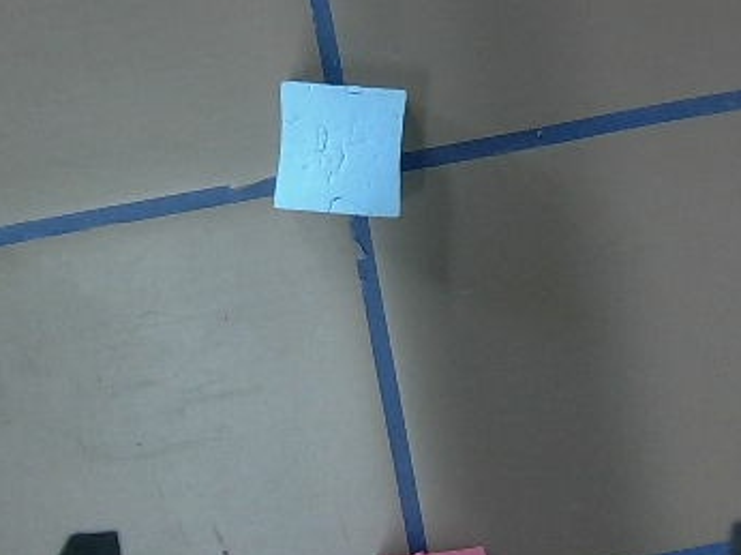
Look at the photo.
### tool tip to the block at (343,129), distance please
12.5 inches

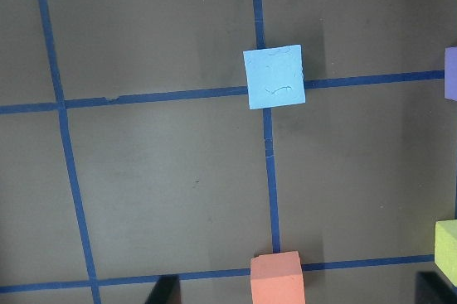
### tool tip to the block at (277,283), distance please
12.1 inches

